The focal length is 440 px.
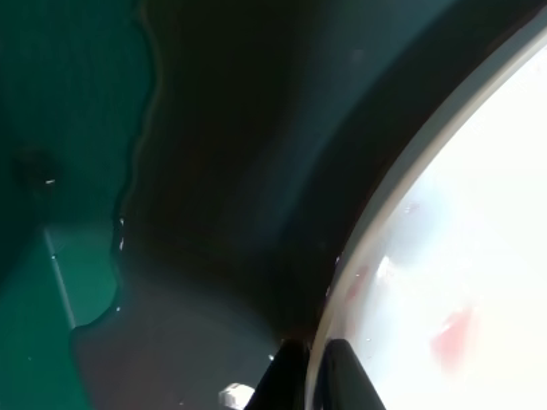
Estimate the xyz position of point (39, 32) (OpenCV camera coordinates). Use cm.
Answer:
(-3.4, -2.5, 6.7)

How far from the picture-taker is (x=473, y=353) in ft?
0.349

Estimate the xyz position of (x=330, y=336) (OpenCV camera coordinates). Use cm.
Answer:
(1.3, 3.1, 10.0)

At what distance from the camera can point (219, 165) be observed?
0.079 m

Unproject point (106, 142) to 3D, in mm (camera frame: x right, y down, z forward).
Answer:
(-28, -11, 76)

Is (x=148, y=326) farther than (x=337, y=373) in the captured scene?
Yes

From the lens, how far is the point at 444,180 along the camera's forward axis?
0.276ft

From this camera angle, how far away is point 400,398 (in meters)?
0.113

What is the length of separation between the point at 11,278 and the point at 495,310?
103 mm

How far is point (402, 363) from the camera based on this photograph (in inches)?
4.21

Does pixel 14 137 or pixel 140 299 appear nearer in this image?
pixel 14 137

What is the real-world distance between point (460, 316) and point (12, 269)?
3.74 inches

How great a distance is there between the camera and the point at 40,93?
0.235 feet

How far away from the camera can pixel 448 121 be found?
77mm

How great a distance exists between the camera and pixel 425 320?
0.101 meters

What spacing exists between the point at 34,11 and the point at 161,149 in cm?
2.6

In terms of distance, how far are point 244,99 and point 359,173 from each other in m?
0.025

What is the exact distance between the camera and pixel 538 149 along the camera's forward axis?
0.269 ft

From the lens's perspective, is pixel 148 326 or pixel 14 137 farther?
pixel 148 326

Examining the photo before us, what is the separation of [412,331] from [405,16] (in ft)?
0.232

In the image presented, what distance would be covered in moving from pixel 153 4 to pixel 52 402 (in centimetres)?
8.7
